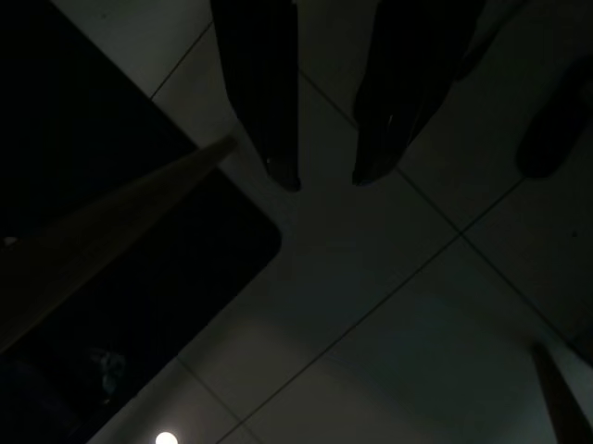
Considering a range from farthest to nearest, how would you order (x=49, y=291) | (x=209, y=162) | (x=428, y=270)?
(x=428, y=270) > (x=209, y=162) > (x=49, y=291)

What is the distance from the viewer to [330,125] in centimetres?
69.3

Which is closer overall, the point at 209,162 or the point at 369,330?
the point at 209,162

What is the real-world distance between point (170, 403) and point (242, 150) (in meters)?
0.61

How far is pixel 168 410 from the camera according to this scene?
0.86m

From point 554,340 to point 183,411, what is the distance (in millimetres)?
794

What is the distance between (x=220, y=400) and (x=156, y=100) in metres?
0.67

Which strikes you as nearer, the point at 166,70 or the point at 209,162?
the point at 209,162

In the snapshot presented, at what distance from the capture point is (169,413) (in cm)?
85.9

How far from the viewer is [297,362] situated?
2.564 ft

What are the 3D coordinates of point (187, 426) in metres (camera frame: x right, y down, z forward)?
(-0.259, 0.469, 0.854)

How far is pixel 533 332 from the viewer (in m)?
0.68

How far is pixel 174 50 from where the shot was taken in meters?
0.73

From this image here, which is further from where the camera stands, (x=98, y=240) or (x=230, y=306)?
(x=230, y=306)

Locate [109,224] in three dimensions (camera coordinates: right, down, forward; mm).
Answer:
(-163, -3, 316)

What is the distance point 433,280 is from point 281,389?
403mm

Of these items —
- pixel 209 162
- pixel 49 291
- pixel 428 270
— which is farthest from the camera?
pixel 428 270

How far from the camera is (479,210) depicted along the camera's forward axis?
0.67m

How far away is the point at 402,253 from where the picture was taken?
0.70 metres

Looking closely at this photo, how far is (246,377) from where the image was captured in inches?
31.90

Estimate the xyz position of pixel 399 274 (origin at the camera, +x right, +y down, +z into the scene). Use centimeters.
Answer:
(19.8, 9.0, 71.2)

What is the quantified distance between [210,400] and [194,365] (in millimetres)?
91

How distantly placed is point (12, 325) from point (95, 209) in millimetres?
119
